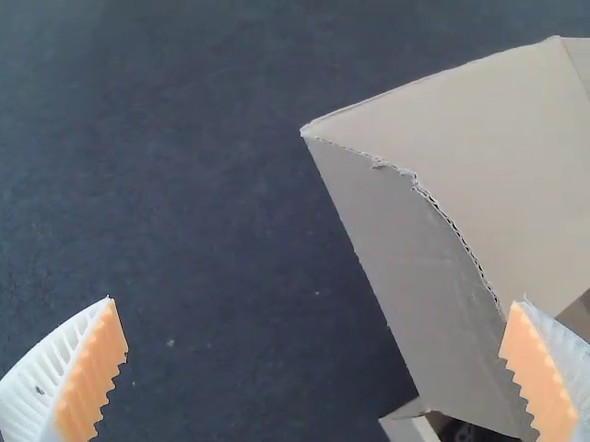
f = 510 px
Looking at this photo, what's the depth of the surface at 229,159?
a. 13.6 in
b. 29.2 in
a. 13.6 in
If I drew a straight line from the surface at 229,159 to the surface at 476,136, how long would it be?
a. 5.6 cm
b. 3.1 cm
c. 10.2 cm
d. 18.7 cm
d. 18.7 cm
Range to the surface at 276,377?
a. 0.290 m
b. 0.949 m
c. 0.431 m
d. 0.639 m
a. 0.290 m
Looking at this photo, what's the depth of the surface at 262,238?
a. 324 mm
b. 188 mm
a. 324 mm
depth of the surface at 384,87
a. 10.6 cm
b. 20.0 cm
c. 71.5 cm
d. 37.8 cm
d. 37.8 cm
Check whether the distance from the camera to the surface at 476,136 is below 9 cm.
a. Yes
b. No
b. No
